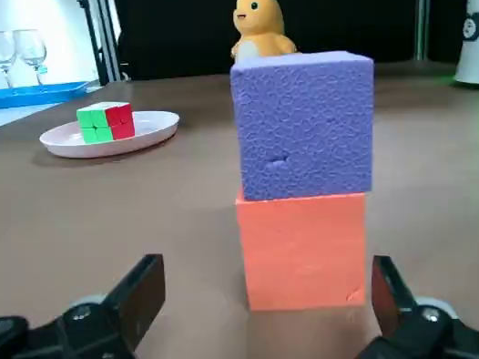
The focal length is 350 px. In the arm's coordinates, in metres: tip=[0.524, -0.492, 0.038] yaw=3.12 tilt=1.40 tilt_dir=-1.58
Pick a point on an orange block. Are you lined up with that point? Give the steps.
Orange block: pixel (301, 250)
Spot straight below the gripper: (278, 333)
Gap right in the picture: about 0.014 m
Gap up in the picture: about 0.014 m
Picture right, in the arm's axes = (cos(yaw), sin(yaw)) = (cos(3.12), sin(3.12)) = (-1.000, 0.022)
Picture up, in the arm's axes = (-sin(yaw), cos(yaw)) = (-0.022, -1.000)
Move = gap right * picture right + gap up * picture up = 0.014 * (-1.000, 0.022) + 0.014 * (-0.022, -1.000) = (-0.014, -0.014) m
New position = tip + move = (0.524, -0.492) + (-0.014, -0.014) = (0.510, -0.506) m
Distance to move = sqrt((-0.014)^2 + (-0.014)^2) = 0.01980 m
Lined up (within 0.02 m)? 0.01980 < 0.02, so yes
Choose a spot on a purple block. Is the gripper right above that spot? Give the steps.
Purple block: pixel (302, 124)
Spot straight below the gripper: (278, 333)
Gap right in the picture: about 0.019 m
Gap up in the picture: about 0.013 m
Picture right, in the arm's axes = (cos(yaw), sin(yaw)) = (cos(3.12), sin(3.12)) = (-1.000, 0.022)
Picture up, in the arm's axes = (-sin(yaw), cos(yaw)) = (-0.022, -1.000)
Move = gap right * picture right + gap up * picture up = 0.019 * (-1.000, 0.022) + 0.013 * (-0.022, -1.000) = (-0.019, -0.013) m
New position = tip + move = (0.524, -0.492) + (-0.019, -0.013) = (0.505, -0.505) m
Distance to move = sqrt((-0.019)^2 + (-0.013)^2) = 0.023 m
Lined up (within 0.02 m)? 0.023 >= 0.02, so no
